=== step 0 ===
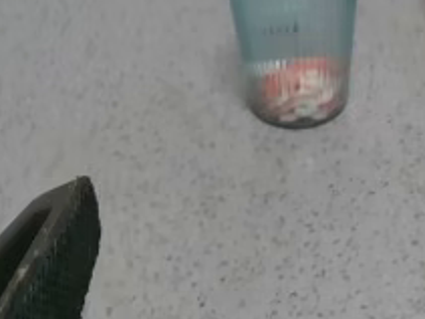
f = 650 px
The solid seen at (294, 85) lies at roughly 17 inches from the camera.
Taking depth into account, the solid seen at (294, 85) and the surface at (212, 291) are 6 inches apart.
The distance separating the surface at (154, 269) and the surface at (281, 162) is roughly 4 inches.
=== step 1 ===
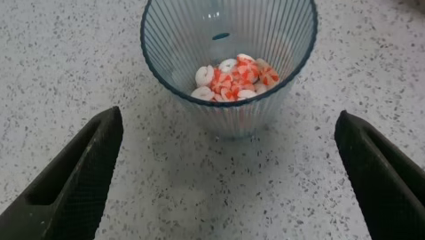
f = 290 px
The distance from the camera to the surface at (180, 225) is 9 inches.
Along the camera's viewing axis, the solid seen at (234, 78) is 9 inches out.
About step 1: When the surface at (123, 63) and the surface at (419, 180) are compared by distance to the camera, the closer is the surface at (419, 180).
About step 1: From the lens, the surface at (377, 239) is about 4 inches away.
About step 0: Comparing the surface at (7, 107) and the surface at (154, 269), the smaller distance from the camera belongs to the surface at (154, 269).
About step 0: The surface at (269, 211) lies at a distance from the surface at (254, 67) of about 4 inches.
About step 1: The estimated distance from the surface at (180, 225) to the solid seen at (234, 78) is 5 inches.
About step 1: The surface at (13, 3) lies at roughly 12 inches from the camera.
